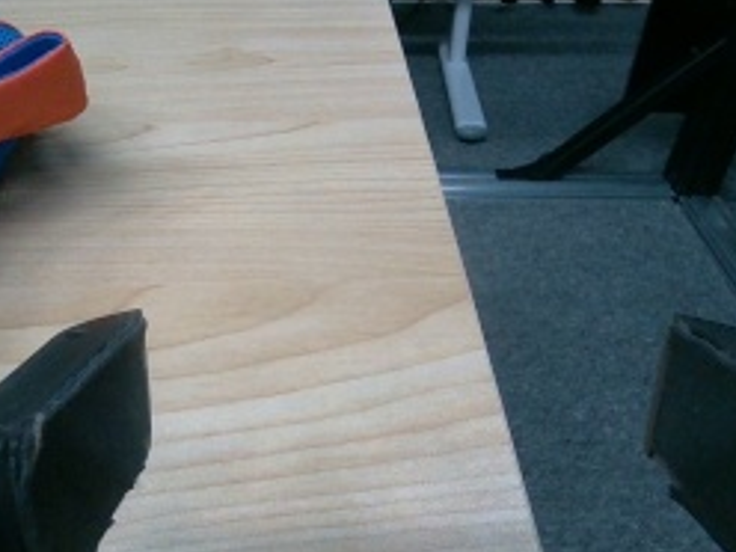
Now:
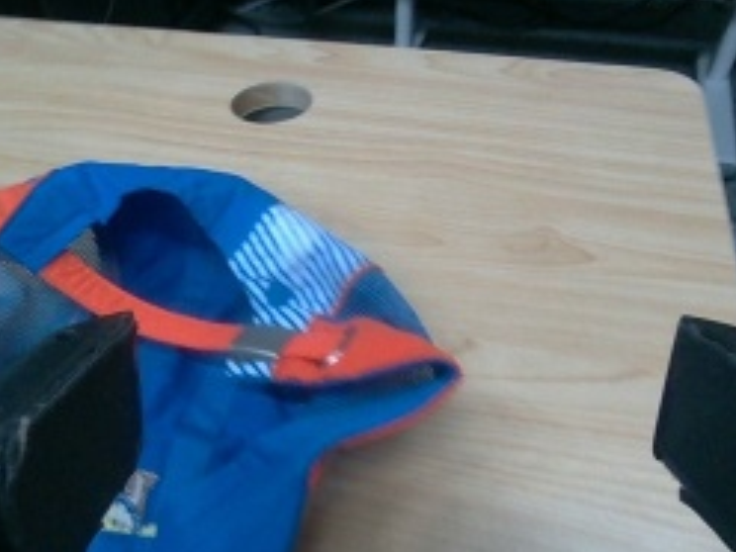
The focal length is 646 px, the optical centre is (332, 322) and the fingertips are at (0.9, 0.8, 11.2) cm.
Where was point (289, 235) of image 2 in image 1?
out of view
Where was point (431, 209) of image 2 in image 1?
[119, 47]
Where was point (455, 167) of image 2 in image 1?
[144, 19]
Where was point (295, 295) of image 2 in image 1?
out of view
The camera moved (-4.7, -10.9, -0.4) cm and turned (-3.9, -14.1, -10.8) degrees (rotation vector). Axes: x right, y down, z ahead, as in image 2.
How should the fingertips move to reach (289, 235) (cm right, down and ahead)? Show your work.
Match in image 1: out of view, so can't triangulate
Estimated depth ≈ 23.5 cm
Right of the camera = (x - centre x) × depth / focal length = (289 - 332) × 23.5 / 646 = -1.6 cm
Down from the camera = (y - centre y) × depth / focal length = (235 - 322) × 23.5 / 646 = -3.2 cm
From the fingertips = (right, down, depth) - fingertips = (-1.6, -3.2, 23.5) - (0.9, 0.8, 11.2) = (-2.5, -4.0, 12.3) cm
Would closing now pinch that exact spot? no
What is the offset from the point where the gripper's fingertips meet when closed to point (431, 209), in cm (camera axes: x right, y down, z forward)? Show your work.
Match in image 1: (119, 47)
Lens distortion: small
Without the rotation = (119, 47) rotated by (3.9, 14.1, 10.8) degrees = (338, -15)
Disparity in y = -15 - 209 = -224 px
Pixels from centre = -15 - 322 = -337 px
Depth = (focal length × move down - pixels from centre × move ahead) / disparity = (646 × (-10.9) - (-337) × (-0.4)) / (-224) = (-7041.4 - 134.8) / (-224) = -7176.2 / (-224) = 32.0 cm
Right of the camera = (x - centre x) × depth / focal length = (431 - 332) × 32.0 / 646 = 4.9 cm
Down from the camera = (y - centre y) × depth / focal length = (209 - 322) × 32.0 / 646 = -5.6 cm
From the fingertips = (right, down, depth) - fingertips = (4.9, -5.6, 32.0) - (0.9, 0.8, 11.2) = (4.0, -6.4, 20.8) cm
Would closing now pinch that exact spot? no
